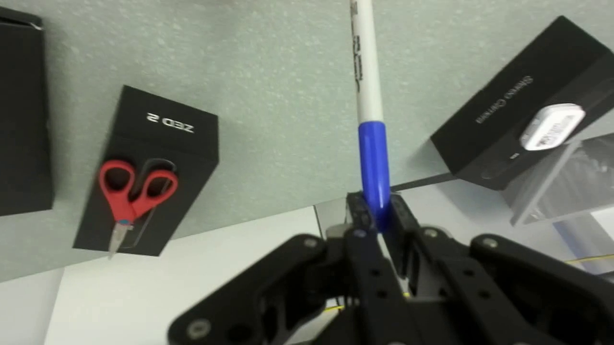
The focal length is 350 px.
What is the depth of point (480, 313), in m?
0.080
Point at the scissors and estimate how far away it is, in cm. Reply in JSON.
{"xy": [128, 210], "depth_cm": 37.0}
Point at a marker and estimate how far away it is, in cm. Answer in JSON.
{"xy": [371, 127], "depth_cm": 16.5}
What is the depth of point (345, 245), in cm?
12.1
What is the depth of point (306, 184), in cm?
53.6
